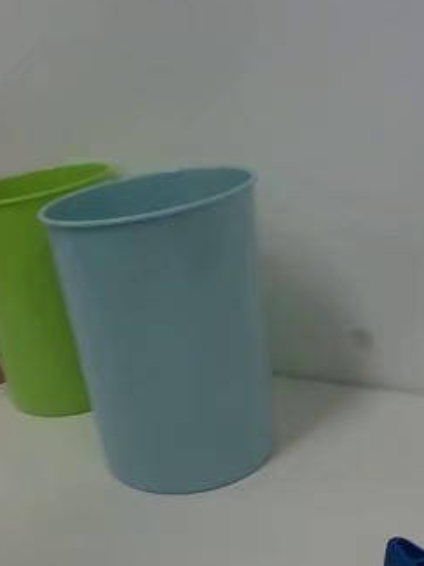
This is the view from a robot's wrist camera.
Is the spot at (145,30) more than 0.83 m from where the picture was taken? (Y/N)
N

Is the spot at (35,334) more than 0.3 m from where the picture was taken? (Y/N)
Y

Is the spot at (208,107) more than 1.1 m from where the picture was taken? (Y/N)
N

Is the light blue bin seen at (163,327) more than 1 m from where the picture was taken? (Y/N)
N

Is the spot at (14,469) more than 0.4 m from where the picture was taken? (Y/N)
Y

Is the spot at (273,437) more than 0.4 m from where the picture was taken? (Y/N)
Y

